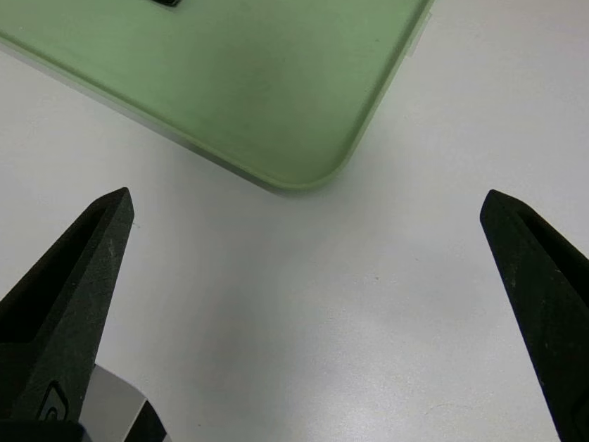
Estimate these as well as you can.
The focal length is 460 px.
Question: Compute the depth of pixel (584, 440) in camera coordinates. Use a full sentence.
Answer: The range from the camera to pixel (584, 440) is 0.078 meters.

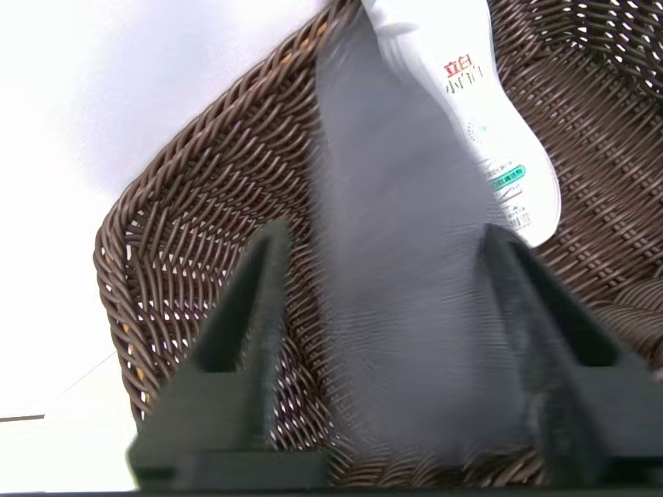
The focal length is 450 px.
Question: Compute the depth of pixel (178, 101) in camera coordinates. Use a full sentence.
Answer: The range from the camera to pixel (178, 101) is 0.212 meters.

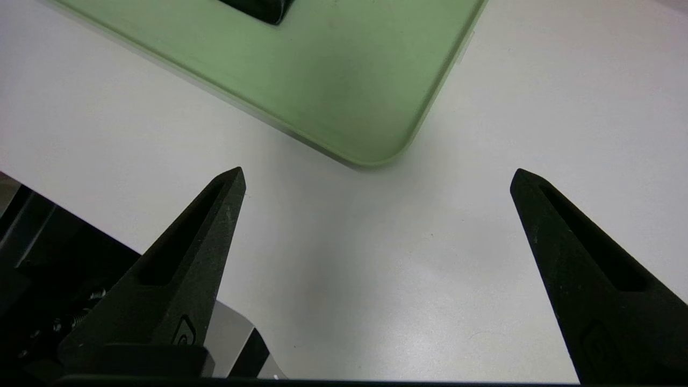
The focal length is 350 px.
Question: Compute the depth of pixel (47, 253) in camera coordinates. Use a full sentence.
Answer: The range from the camera to pixel (47, 253) is 0.368 meters.

